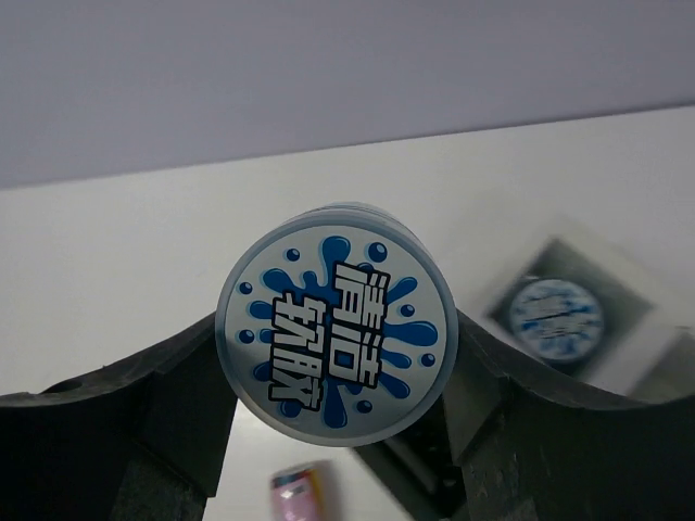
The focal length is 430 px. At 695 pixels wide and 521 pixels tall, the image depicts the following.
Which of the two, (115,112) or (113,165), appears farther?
(113,165)

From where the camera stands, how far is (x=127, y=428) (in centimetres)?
7.1

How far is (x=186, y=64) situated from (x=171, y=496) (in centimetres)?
37.7

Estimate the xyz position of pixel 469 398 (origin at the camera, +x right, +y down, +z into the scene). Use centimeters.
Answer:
(2.6, 3.3, 9.9)

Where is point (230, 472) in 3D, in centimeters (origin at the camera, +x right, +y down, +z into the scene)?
(-12.4, 21.2, 41.6)

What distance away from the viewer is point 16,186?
57.8 centimetres

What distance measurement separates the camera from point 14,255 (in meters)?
0.563

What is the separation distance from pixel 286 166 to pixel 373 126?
0.117 metres

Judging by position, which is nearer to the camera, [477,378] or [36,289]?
[477,378]

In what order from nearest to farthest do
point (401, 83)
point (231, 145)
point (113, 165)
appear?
point (401, 83), point (231, 145), point (113, 165)

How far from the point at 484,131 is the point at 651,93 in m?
0.162

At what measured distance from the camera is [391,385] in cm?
10.8

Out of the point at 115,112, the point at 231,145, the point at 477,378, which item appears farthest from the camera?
the point at 231,145

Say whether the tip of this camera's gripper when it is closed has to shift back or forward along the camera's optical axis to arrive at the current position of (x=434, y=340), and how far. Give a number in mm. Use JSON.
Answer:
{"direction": "back", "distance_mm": 44}

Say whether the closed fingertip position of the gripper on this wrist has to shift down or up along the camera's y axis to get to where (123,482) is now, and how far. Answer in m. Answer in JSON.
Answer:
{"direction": "down", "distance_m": 0.019}

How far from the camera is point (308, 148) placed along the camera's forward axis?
1.659 ft

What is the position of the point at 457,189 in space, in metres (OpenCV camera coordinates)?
(0.107, -0.073, 0.454)

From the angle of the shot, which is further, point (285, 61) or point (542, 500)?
point (285, 61)

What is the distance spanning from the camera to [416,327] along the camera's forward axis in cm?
10.5

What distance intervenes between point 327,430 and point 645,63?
1.447ft

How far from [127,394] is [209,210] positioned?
1.553 ft

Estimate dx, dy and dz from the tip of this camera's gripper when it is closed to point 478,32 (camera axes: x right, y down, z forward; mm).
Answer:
(105, -204, 197)

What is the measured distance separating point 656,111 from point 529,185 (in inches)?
5.87

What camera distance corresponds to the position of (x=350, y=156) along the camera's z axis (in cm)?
49.7

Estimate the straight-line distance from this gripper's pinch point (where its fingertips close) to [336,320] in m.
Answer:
0.044

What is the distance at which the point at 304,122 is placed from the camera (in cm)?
45.6

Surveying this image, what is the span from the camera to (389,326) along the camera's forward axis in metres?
0.105
